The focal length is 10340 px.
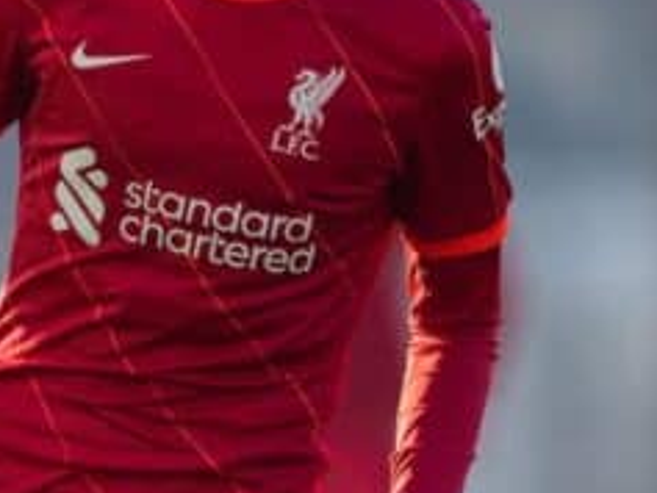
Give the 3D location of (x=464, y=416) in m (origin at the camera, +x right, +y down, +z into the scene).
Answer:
(0.20, 0.24, 14.86)

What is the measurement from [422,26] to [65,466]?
0.80 meters

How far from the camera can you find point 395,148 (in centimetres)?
1452

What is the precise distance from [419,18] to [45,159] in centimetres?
58

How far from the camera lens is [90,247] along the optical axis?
570 inches

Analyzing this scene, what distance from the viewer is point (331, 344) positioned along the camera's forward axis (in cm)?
1456

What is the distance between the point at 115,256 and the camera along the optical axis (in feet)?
47.4

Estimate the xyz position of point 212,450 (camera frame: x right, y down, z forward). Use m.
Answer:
(-0.16, 0.28, 14.28)

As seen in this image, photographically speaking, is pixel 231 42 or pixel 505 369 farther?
pixel 505 369

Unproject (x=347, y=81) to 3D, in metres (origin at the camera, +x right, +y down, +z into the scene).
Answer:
(0.03, -0.23, 14.42)

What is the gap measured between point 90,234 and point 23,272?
0.57 ft

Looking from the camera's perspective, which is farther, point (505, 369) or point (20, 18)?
point (505, 369)

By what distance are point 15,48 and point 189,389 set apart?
0.62m

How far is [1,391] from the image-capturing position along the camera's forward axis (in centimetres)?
1456

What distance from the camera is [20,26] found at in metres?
14.6

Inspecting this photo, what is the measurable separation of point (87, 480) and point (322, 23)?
736 millimetres

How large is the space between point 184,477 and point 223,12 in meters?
0.69

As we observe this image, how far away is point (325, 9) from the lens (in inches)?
570

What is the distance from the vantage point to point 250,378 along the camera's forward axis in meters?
14.3

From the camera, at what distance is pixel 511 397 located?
73.8 metres
